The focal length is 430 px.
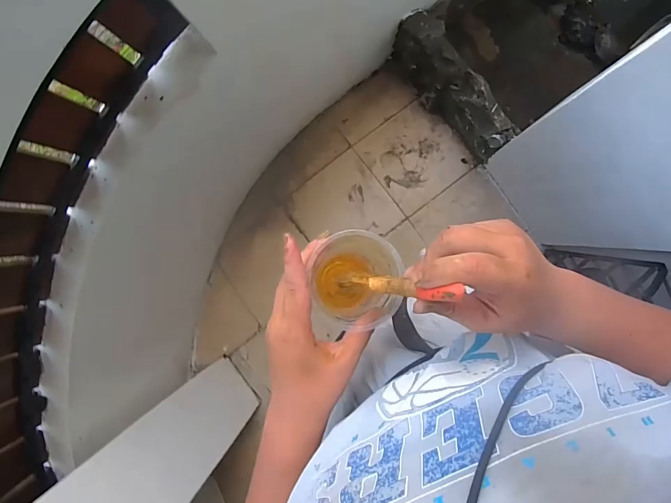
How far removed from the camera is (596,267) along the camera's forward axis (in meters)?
1.07

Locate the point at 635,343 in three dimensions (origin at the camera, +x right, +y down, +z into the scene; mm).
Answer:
(264, 87, 310)

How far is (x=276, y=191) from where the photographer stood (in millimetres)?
1569

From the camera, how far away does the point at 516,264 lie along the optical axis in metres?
0.27

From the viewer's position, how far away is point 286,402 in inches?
14.30

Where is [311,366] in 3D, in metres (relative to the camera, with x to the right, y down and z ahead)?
(-0.022, 0.096, 0.354)

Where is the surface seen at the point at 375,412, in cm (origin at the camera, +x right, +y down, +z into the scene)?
(3.1, 13.8, 34.7)

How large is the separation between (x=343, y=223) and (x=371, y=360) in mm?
1085

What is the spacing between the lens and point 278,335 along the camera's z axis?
13.88 inches

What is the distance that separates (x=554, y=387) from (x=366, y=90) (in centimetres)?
149.7

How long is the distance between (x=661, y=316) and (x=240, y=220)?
4.862ft

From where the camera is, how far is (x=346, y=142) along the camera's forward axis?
5.077ft

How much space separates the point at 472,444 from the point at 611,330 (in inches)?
7.00

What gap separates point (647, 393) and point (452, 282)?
15.1 centimetres

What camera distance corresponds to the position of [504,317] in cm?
30.1

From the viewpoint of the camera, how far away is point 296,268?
34.4 cm

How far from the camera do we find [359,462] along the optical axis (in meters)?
0.29
